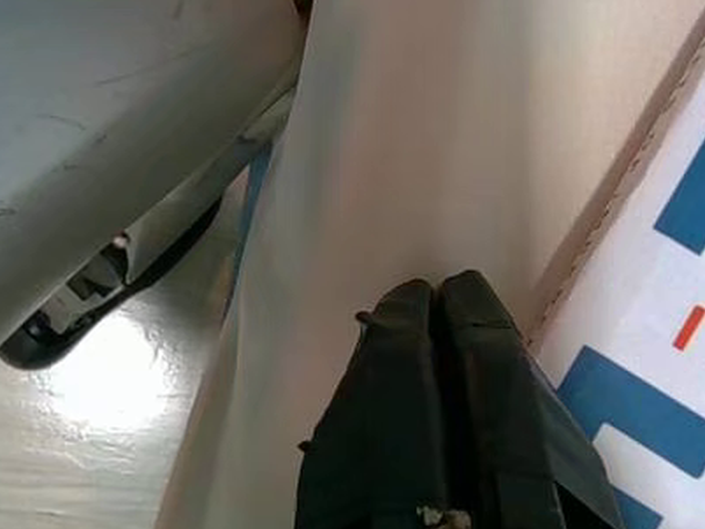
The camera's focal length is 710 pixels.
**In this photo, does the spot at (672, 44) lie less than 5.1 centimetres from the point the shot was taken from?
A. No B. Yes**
A. No

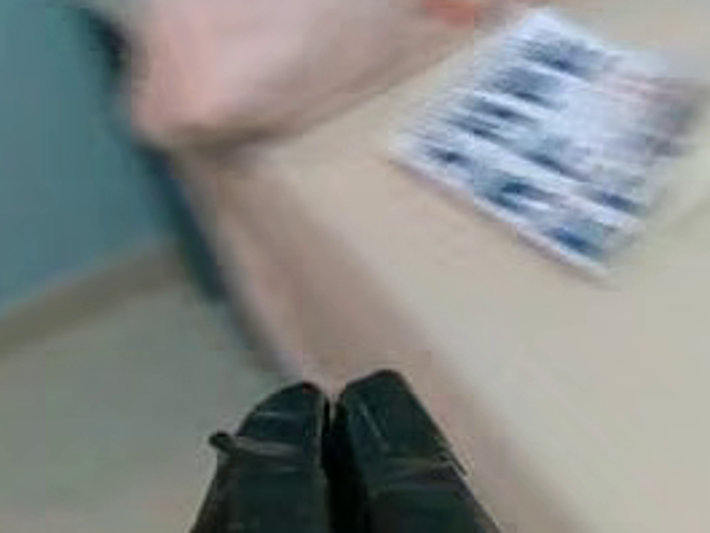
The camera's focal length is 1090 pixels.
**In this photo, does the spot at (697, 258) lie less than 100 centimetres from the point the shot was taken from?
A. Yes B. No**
A. Yes

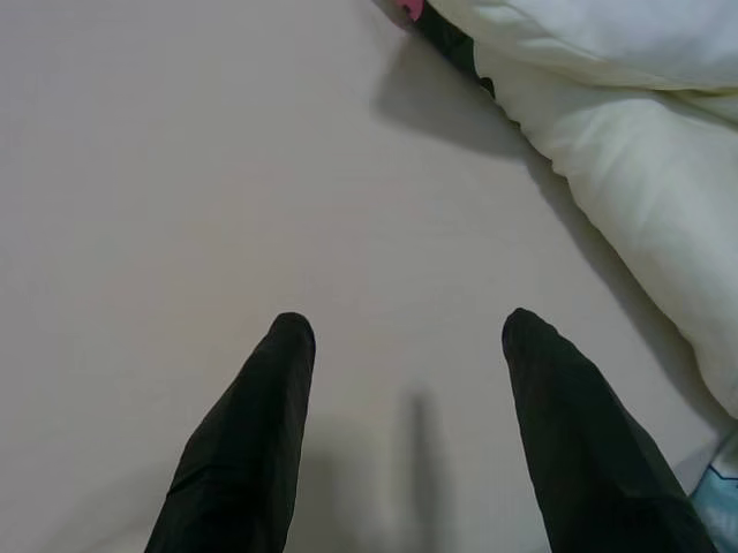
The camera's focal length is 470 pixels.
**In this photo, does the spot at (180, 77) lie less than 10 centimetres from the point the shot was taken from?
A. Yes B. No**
B. No

